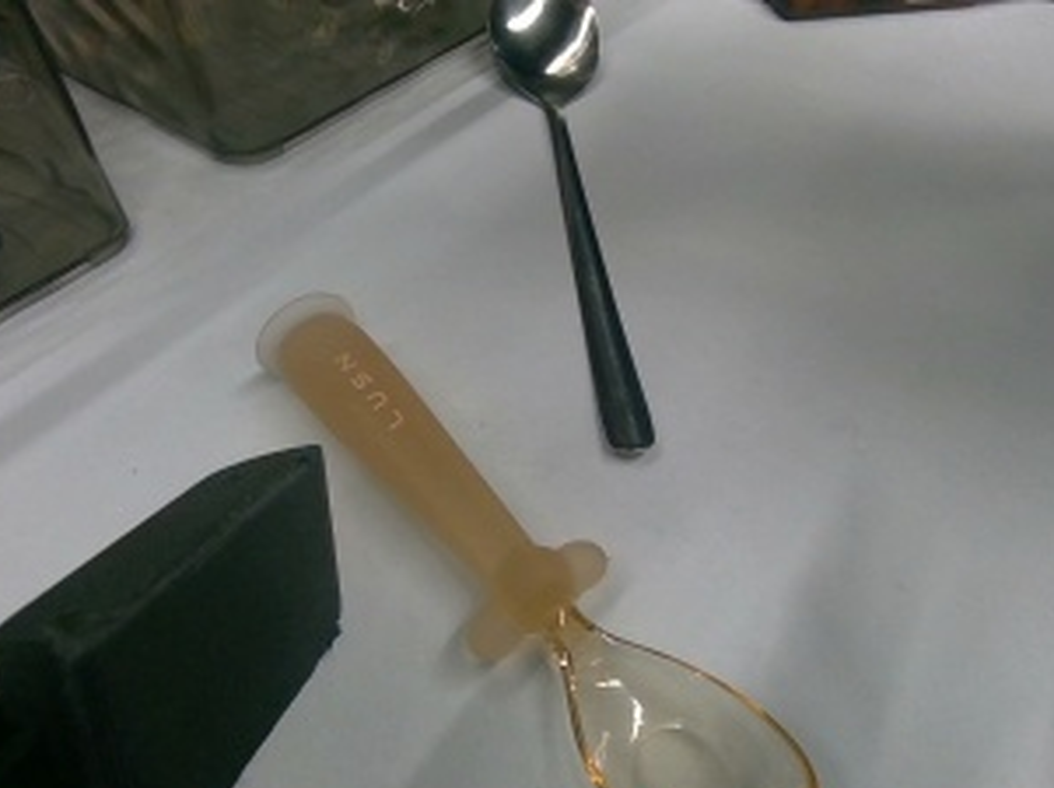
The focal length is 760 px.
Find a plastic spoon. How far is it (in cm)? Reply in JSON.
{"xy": [698, 768], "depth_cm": 12.4}
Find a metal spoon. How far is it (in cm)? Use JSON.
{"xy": [537, 43], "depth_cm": 23.3}
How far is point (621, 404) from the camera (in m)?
0.165
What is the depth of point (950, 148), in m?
0.254
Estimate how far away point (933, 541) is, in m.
0.157
